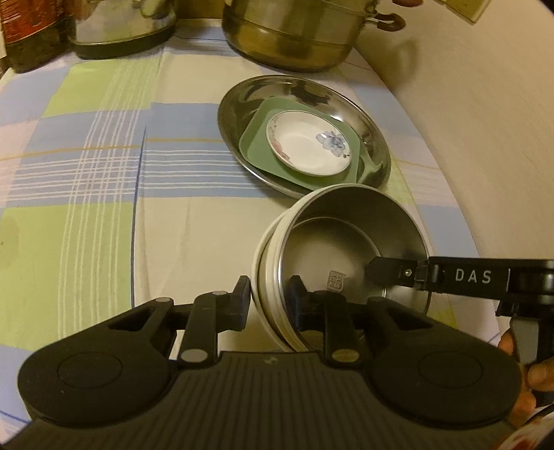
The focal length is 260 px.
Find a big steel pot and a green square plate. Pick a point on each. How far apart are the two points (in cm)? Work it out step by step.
Big steel pot: at (291, 37), depth ≈ 33.4 cm
Green square plate: at (258, 138), depth ≈ 28.5 cm
Offset across the image ≈ 19.8 cm
Depth offset = 33.4 − 28.5 = 4.9 cm
Straight-line distance = √(offset across the image² + depth offset²) = √(19.8² + 4.9²) = 20.4 cm
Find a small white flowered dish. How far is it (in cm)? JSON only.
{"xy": [307, 145], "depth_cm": 30.7}
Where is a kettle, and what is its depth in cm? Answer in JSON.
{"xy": [121, 24], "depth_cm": 28.2}
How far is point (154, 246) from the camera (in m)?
0.21
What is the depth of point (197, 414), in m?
0.04
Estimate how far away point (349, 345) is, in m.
0.06
